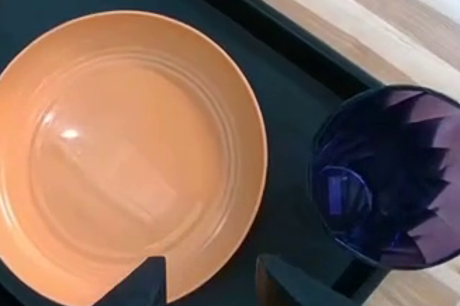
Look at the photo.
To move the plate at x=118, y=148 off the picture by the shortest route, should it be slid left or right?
left
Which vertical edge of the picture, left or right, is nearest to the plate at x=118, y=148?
left
